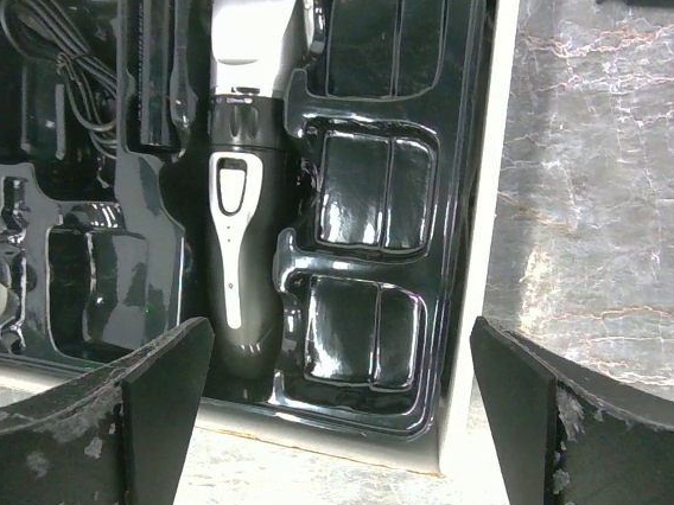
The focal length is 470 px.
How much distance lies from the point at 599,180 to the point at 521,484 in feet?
0.48

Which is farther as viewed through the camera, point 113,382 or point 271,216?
point 271,216

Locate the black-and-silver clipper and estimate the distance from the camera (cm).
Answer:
(246, 216), 19.1 cm

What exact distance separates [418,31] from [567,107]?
7.7 centimetres

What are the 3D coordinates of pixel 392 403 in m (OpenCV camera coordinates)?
(0.022, 0.060, 0.182)

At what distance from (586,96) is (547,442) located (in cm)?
16.3

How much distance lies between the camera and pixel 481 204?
0.16 m

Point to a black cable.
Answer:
(52, 51)

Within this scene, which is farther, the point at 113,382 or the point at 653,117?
the point at 653,117

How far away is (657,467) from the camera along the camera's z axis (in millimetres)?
60

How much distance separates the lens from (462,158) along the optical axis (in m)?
0.16

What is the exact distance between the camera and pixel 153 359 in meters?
0.11

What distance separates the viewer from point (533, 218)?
0.687 feet

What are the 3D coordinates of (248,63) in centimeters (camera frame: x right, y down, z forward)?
(-3.5, -7.5, 18.7)

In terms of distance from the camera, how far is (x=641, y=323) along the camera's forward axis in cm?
20.2

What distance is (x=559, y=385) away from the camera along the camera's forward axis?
0.294ft

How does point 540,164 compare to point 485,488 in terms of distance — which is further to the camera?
point 485,488

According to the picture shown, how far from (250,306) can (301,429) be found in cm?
5.6

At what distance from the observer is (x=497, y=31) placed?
152mm
